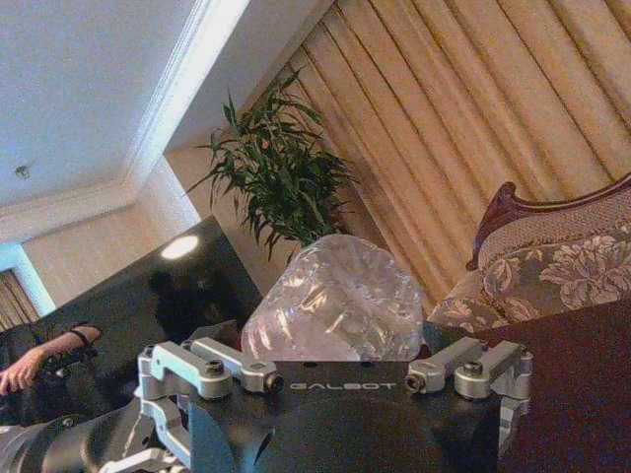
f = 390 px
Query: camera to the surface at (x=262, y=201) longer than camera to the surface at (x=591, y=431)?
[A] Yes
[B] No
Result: [A]
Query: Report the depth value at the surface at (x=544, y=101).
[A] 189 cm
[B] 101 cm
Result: [A]
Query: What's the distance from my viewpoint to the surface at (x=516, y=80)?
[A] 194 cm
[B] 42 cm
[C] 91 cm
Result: [A]
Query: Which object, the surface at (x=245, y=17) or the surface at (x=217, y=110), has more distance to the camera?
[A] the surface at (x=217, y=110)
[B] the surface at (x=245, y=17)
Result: [A]
